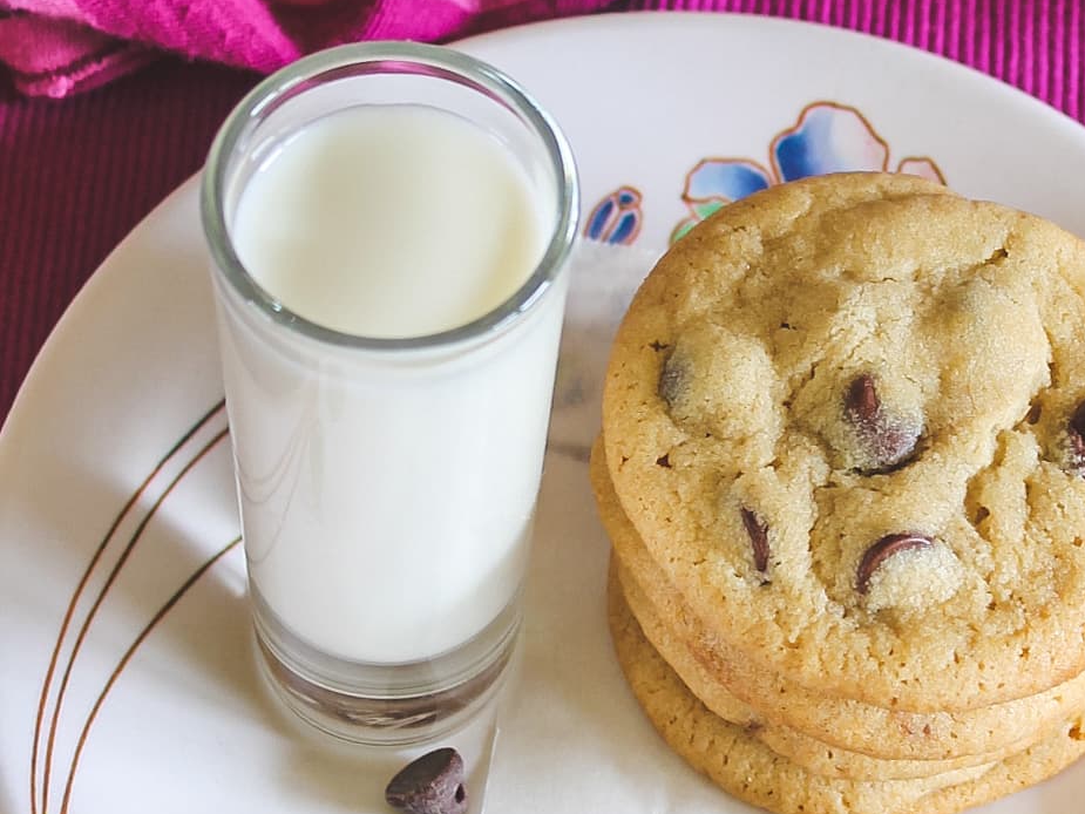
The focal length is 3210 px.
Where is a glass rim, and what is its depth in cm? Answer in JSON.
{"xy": [370, 65], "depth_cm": 39.1}
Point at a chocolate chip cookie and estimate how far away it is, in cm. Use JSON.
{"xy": [897, 440], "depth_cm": 40.9}
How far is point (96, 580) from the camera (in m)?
0.429
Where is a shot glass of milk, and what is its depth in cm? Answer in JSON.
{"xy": [391, 373], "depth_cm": 36.8}
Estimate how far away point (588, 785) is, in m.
0.423
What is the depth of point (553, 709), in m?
0.430
